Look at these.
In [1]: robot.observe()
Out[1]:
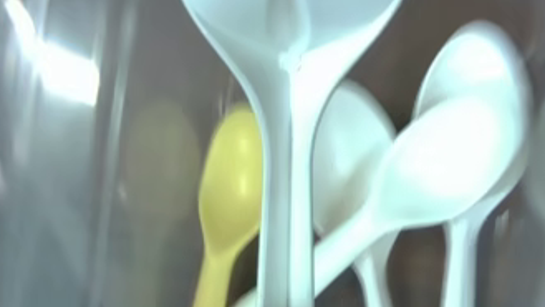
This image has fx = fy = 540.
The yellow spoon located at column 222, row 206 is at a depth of 20.3 centimetres.
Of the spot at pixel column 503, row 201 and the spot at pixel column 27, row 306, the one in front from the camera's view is the spot at pixel column 503, row 201.
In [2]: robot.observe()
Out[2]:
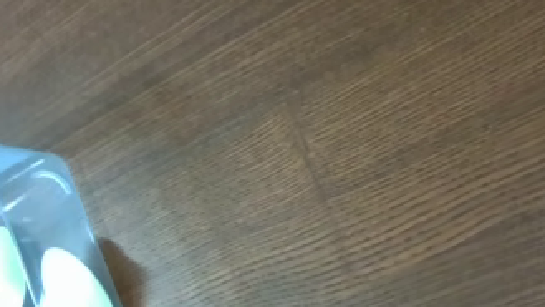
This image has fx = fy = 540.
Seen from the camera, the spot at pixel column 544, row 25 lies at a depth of 24.2 centimetres.
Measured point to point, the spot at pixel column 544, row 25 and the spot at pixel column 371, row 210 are 11.5 centimetres apart.
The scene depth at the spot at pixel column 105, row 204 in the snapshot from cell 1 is 23.8 centimetres.
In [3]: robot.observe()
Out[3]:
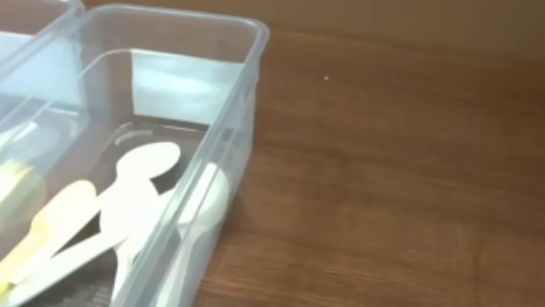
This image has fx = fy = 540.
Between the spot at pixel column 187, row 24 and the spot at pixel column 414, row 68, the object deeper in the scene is the spot at pixel column 414, row 68.
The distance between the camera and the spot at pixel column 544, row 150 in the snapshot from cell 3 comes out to 44.0 centimetres.
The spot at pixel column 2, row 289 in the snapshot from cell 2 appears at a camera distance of 32.6 centimetres.
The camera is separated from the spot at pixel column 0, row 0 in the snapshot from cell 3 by 41.3 centimetres.
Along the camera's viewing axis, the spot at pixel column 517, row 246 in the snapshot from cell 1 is 18.8 centimetres out.
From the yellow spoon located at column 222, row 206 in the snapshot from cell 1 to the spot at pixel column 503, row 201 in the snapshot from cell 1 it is 10.2 centimetres.
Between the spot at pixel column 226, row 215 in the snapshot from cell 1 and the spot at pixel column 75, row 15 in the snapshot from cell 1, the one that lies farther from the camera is the spot at pixel column 75, row 15 in the snapshot from cell 1.
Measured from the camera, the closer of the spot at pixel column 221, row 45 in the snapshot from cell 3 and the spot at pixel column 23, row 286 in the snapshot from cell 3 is the spot at pixel column 23, row 286 in the snapshot from cell 3.
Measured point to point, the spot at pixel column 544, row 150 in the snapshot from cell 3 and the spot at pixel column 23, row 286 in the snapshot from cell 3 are 39.7 centimetres apart.
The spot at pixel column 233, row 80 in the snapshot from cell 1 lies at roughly 22.3 centimetres from the camera.
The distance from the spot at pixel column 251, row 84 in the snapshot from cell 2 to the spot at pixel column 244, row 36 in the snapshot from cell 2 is 2.7 centimetres.
